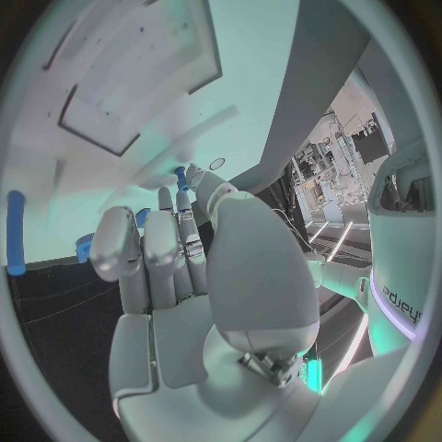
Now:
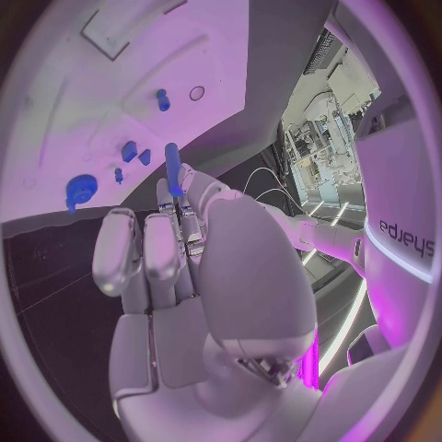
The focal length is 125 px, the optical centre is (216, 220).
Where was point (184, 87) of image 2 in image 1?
[205, 159]
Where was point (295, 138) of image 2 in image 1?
[298, 161]
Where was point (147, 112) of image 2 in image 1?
[163, 184]
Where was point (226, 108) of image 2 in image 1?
[242, 166]
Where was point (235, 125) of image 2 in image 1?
[248, 175]
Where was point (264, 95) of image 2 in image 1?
[280, 148]
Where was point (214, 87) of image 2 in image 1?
[234, 153]
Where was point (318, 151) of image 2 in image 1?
[321, 172]
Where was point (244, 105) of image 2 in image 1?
[260, 160]
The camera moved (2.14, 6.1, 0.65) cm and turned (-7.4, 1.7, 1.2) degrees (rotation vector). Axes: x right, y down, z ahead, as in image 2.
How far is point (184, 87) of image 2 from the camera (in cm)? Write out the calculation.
Same point in image 1: (205, 159)
Lens distortion: too large to triangulate
Estimated depth ≈ 11.7 cm
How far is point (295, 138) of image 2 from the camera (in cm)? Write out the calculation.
Same point in image 1: (298, 161)
Lens distortion: too large to triangulate
Estimated depth ≈ 268.9 cm
